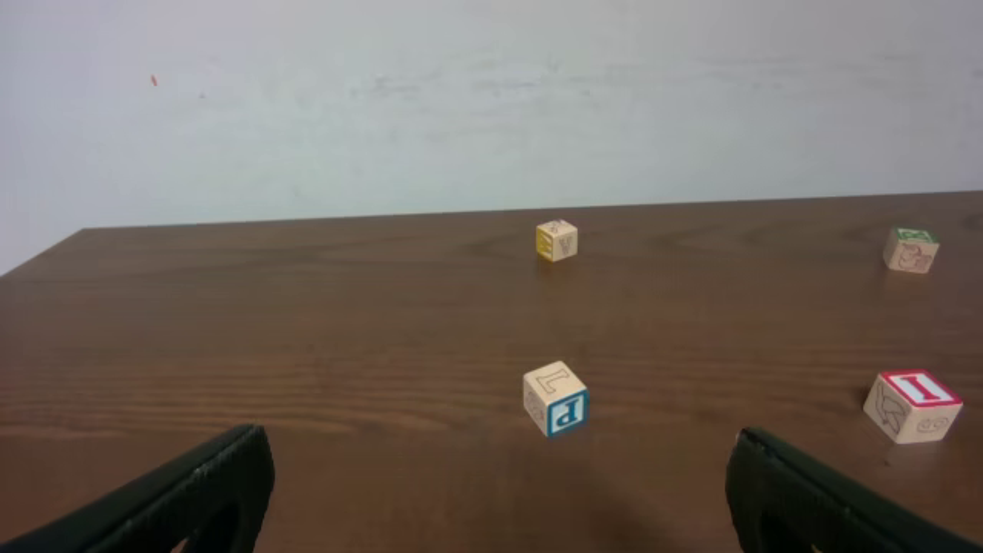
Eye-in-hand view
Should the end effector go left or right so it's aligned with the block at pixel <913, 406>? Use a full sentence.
To center on the block at pixel <913, 406>, the arm must translate right.
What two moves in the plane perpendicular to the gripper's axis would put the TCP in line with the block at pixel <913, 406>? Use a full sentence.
The in-plane displacement from the gripper axis to the block at pixel <913, 406> amounts to 23.7cm right and 11.7cm down.
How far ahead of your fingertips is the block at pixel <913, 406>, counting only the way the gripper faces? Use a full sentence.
The fingertips would come level with the block at pixel <913, 406> after a forward move of 14.9cm.
